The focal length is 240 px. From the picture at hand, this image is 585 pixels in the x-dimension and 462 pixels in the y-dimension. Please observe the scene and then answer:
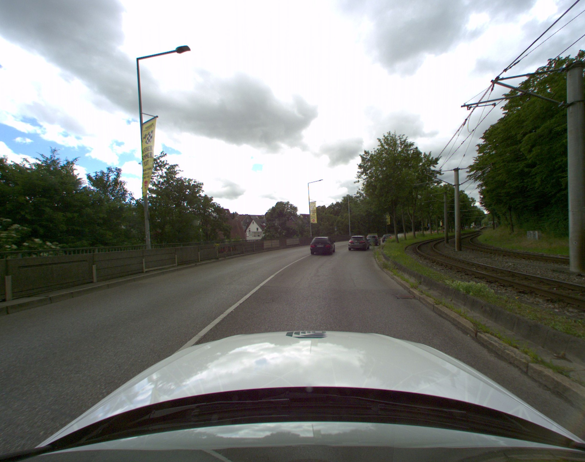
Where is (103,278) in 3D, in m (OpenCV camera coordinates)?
(-6.00, 1.49, 8.02)

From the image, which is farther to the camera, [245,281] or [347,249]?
[347,249]

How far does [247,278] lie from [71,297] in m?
4.84

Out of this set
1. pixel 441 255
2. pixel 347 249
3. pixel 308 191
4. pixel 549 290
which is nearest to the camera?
pixel 549 290

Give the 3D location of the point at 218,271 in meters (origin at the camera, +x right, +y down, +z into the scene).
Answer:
(-3.30, 1.83, 11.12)

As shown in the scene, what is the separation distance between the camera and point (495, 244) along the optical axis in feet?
80.3

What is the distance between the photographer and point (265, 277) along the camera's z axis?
372 inches

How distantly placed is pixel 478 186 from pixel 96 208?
4225 cm

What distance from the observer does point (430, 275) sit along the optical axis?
741 cm

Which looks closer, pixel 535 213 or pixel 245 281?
pixel 245 281

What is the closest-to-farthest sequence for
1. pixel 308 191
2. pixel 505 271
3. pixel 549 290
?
pixel 549 290, pixel 505 271, pixel 308 191

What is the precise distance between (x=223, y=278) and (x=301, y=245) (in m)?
24.5

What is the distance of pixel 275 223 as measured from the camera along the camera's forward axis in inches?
1781

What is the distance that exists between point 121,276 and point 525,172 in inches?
1248

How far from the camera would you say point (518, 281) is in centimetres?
706

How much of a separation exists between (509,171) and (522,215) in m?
12.0

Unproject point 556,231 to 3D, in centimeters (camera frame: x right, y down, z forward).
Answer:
(2464, 4, 2177)

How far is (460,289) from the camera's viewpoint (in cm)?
487

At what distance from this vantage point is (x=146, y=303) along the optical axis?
19.5 feet

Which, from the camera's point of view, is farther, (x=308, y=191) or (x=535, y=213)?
(x=308, y=191)

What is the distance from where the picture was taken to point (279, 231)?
53484 millimetres

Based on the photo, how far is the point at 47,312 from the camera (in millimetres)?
5329

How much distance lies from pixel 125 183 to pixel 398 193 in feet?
94.8
